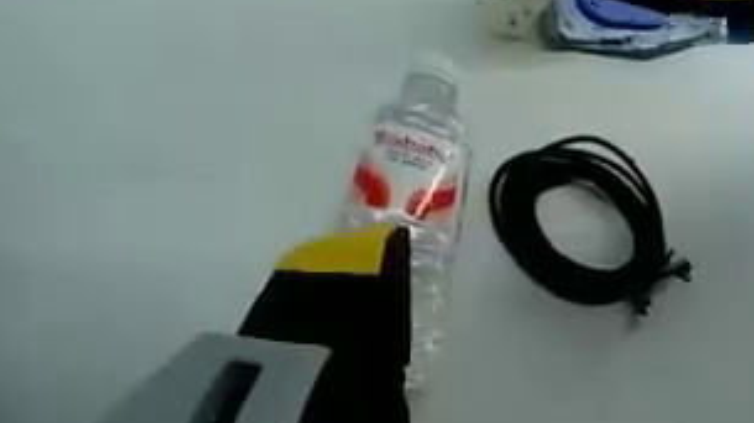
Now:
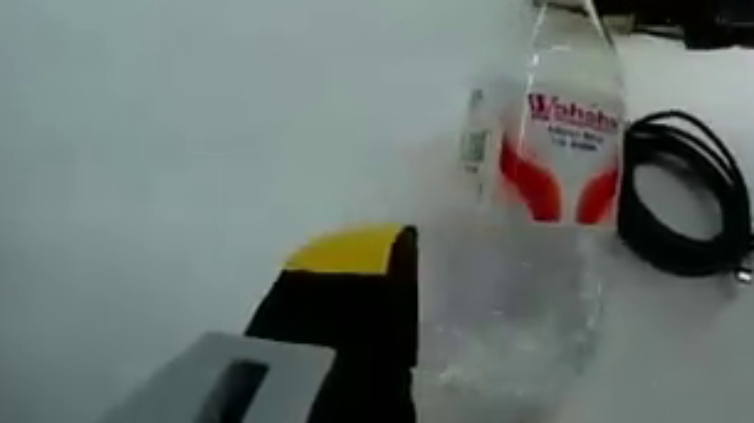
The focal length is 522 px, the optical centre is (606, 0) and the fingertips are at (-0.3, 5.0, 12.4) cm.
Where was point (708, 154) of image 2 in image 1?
[625, 178]
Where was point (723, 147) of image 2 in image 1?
[638, 172]
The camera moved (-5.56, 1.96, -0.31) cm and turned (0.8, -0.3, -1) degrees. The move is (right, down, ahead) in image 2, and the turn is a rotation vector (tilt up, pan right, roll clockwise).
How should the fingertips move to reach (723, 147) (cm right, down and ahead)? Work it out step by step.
Same point in image 1: (638, 172)
Lens distortion: small
With the camera's turn undone = (638, 172) rotated by (-0.8, 0.3, 1) degrees = (638, 181)
Parallax in x = 638 − 723 = -85 px
Pixels from centre = 638 − 606 = 32 px
Depth = (focal length × move right − pixels from centre × move ahead) / parallax = (522 × (-5.56) − 32 × (-0.31)) / (-85) = (-2902.32 − (-9.92)) / (-85) = -2892.4 / (-85) = 34.0 cm
Right of the camera ≈ 8.0 cm
Down from the camera ≈ 10.0 cm
Offset = (right, down, depth) − fingertips = (8.0, 10.0, 34.0) − (-0.3, 5.0, 12.4) = (8.3, 5.0, 21.6) cm
Would closing now pinch that exact spot? no
